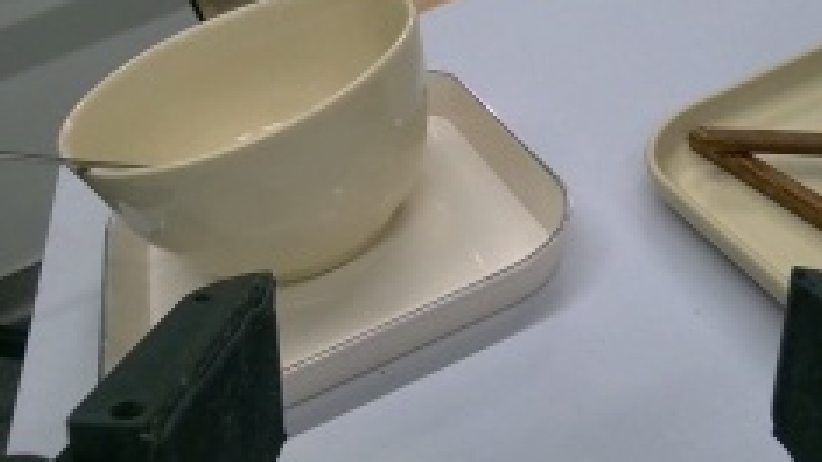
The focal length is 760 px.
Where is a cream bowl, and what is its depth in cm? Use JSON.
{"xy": [253, 194], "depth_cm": 21.0}
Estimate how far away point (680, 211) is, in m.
0.22
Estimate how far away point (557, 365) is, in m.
0.20
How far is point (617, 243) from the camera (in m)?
0.23
